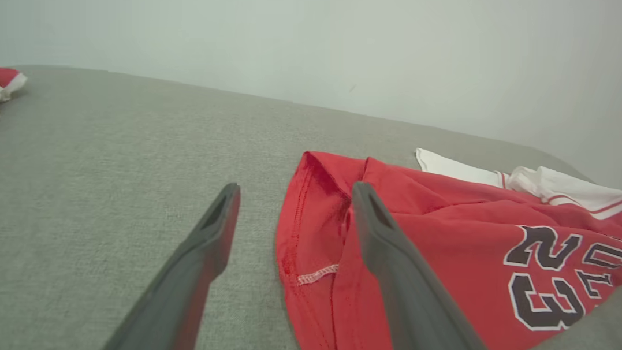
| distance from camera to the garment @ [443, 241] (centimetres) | 21.1 |
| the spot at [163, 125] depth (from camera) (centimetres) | 28.3 |
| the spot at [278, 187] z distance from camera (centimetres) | 24.9 |
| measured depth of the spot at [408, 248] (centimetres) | 7.7 |
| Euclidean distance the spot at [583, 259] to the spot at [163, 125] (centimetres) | 43.1 |
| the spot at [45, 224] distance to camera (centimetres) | 16.6 |
